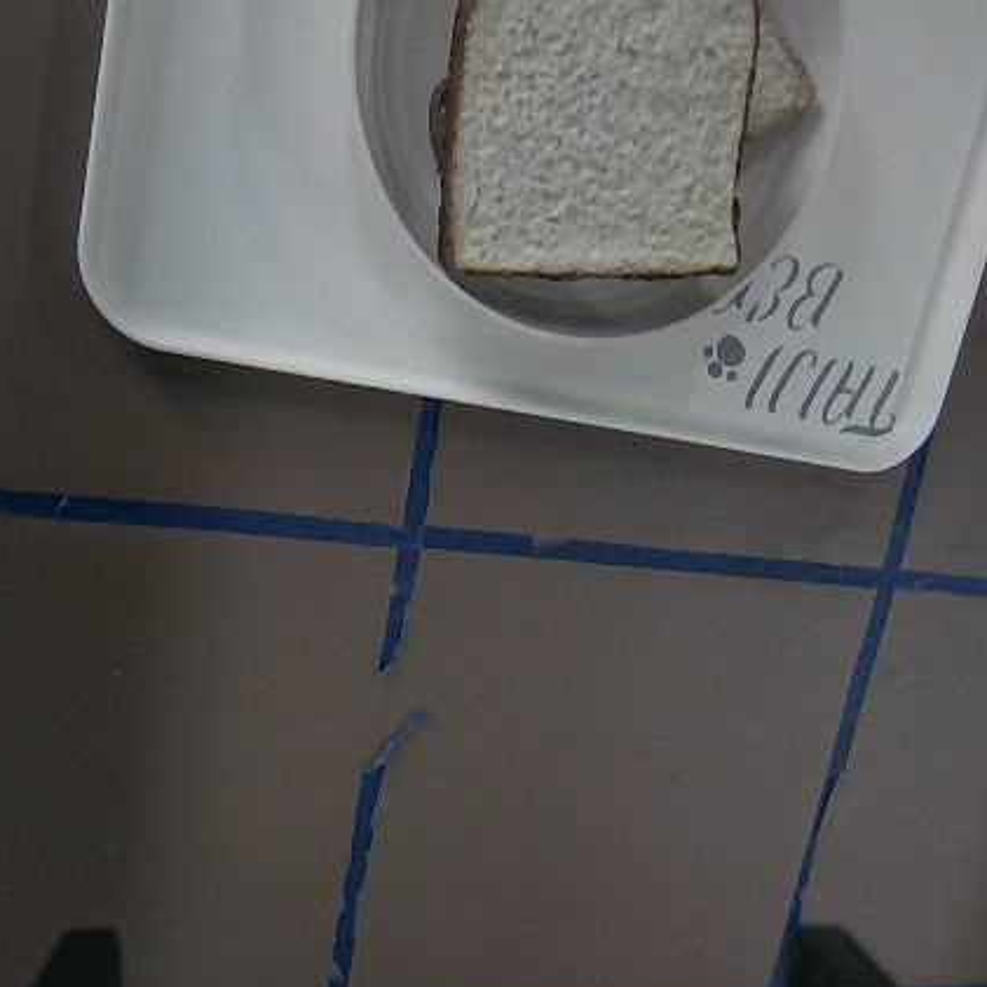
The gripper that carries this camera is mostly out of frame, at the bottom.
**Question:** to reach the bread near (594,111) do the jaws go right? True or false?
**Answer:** true

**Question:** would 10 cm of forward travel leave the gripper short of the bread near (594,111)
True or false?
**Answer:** true

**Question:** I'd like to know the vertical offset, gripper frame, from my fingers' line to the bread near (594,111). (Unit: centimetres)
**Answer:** up 19.5 cm

